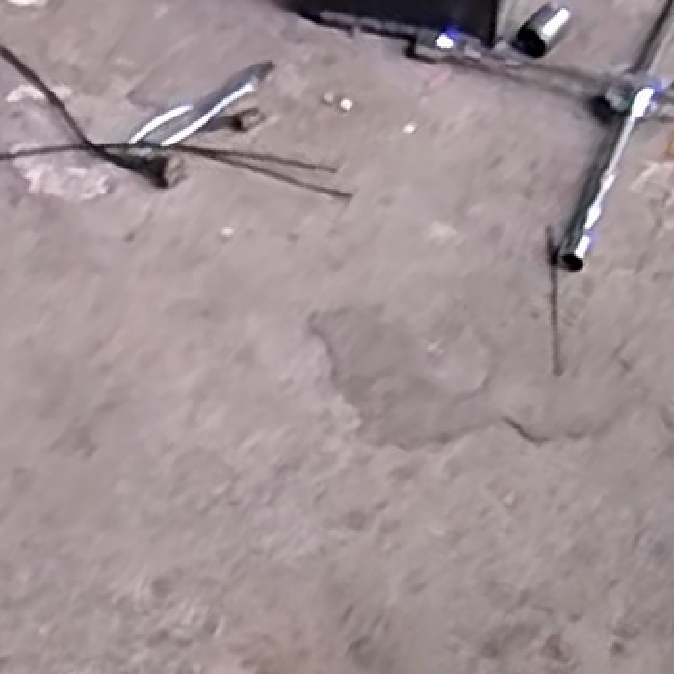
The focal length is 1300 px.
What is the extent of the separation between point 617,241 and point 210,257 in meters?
0.426

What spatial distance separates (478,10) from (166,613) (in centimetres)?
82.5

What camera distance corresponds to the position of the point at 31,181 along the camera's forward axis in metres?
1.440

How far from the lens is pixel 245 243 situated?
140.1 centimetres

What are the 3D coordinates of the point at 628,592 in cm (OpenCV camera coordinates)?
(24.3, 21.2, 109.0)

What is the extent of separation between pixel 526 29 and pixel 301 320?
0.513 metres

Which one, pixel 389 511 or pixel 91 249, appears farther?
pixel 91 249

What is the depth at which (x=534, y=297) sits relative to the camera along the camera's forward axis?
1315 mm

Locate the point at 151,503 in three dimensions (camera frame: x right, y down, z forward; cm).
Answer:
(-16.7, 14.9, 116.4)

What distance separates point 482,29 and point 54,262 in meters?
0.591

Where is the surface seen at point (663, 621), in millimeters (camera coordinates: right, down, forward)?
(267, 233, 1073)

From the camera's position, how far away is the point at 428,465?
117.8 centimetres

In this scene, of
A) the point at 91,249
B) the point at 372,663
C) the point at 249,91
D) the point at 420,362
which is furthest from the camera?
the point at 249,91

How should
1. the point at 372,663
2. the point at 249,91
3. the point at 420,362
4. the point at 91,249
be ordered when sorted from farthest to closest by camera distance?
the point at 249,91
the point at 91,249
the point at 420,362
the point at 372,663

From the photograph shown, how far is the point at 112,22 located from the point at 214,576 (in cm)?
83.7

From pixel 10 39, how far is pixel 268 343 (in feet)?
2.101

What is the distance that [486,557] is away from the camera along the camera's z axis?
43.96 inches

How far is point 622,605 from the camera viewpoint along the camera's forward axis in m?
1.083

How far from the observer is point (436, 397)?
1.227 m

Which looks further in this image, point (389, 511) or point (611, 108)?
point (611, 108)

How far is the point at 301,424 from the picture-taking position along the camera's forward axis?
1.211m

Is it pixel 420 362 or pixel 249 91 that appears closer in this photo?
pixel 420 362

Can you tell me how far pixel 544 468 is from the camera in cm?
116.4
